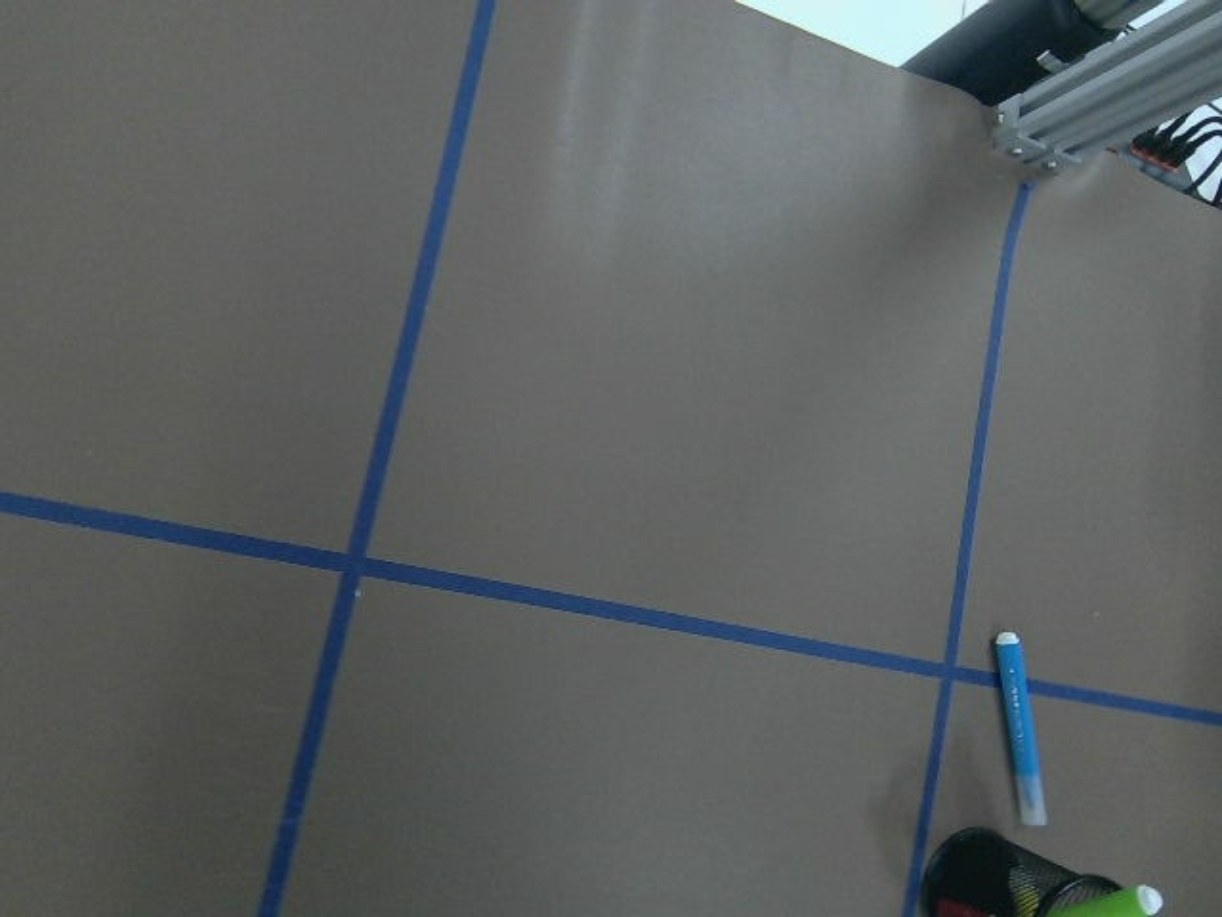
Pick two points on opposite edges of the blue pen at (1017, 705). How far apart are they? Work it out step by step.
Real size ~ 13.8 cm
Edge pixels: (1007, 632), (1035, 825)
Apparent size = sqrt((1035 - 1007)**2 + (825 - 632)**2) = 195 px
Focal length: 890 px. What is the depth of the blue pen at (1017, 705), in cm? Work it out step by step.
Depth = focal length * real size / apparent size = 890 * 13.8 / 195 = 63.0 cm
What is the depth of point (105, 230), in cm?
45.3
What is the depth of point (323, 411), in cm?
48.3
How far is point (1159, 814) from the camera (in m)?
0.67
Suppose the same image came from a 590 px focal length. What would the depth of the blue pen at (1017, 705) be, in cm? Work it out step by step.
Depth = focal length * real size / apparent size = 590 * 13.8 / 195 = 41.8 cm
